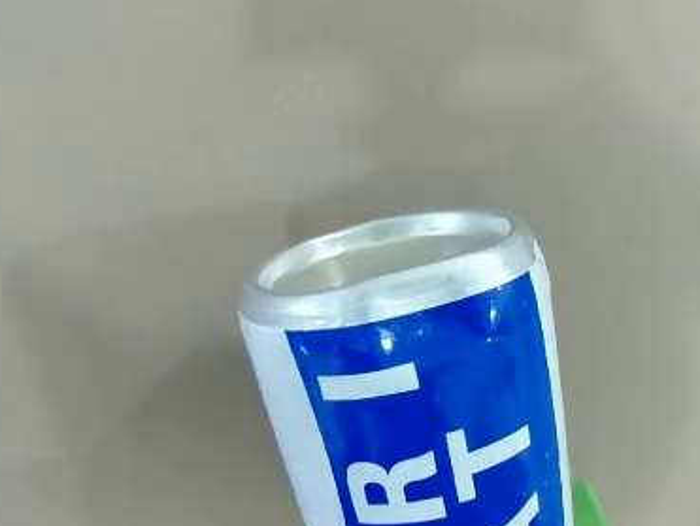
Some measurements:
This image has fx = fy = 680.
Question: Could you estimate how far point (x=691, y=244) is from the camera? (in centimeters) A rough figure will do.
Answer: 18 cm

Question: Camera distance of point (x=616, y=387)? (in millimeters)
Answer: 185 mm

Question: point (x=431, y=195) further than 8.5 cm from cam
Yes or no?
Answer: Yes

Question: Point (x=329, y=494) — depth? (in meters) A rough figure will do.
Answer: 0.10 m

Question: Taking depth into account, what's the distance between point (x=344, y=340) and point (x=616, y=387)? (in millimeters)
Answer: 122 mm

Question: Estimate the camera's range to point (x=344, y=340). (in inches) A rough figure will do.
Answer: 4 in

